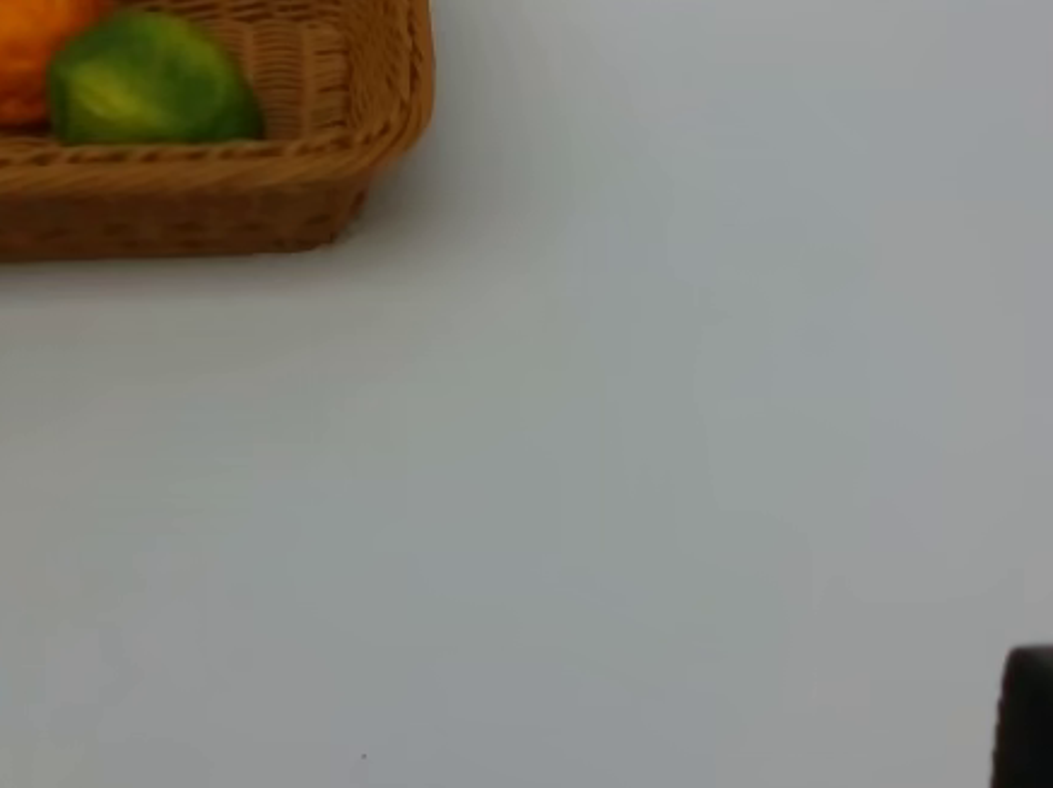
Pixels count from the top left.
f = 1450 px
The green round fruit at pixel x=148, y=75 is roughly 68 millimeters across.
